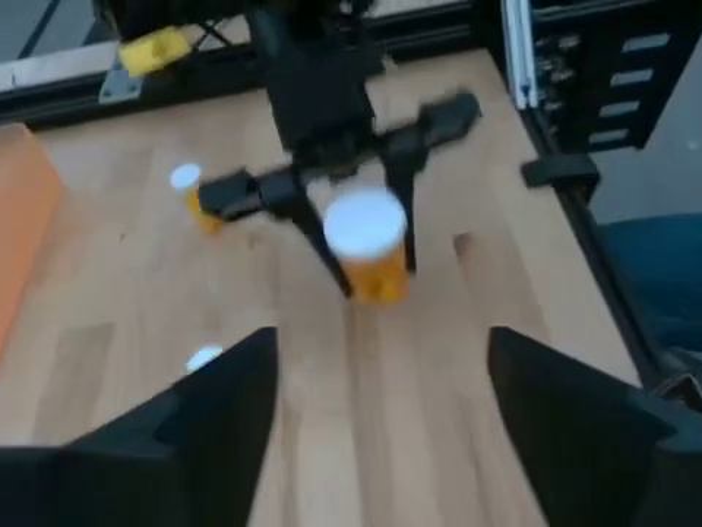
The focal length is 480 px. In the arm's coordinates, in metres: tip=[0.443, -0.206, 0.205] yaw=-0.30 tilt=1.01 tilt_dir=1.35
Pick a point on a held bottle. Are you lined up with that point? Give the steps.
Held bottle: at (370, 246)
Going straight down, the gripper lands at: (407, 519)
Error right in the picture ≈ -0.008 m
Error up in the picture ≈ 0.110 m
Picture right, in the arm's axes = (cos(yaw), sin(yaw)) = (cos(-0.30), sin(-0.30)) = (0.955, -0.296)
Picture up, in the arm's axes = (-sin(yaw), cos(yaw)) = (0.296, 0.955)
Move = error right * picture right + error up * picture up = -0.008 * (0.955, -0.296) + 0.110 * (0.296, 0.955) = (0.025, 0.107) m
Target = tip + move = (0.443, -0.206) + (0.025, 0.107) = (0.468, -0.099) m
Distance to move = sqrt(0.025^2 + 0.107^2) = 0.110 m
Lined up (within 0.02 m)? 0.110 >= 0.02, so no
